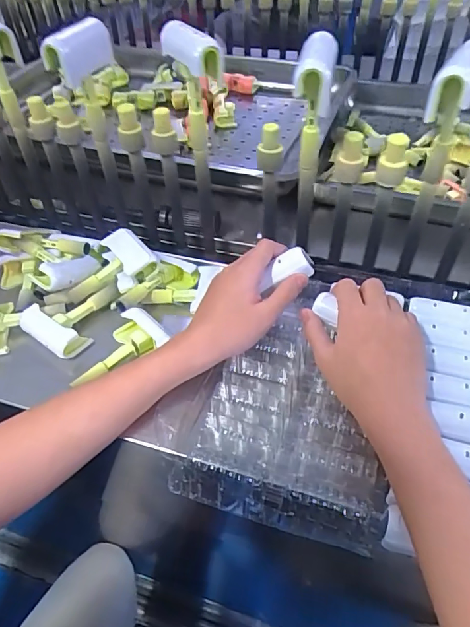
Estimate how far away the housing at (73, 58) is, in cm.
41.1
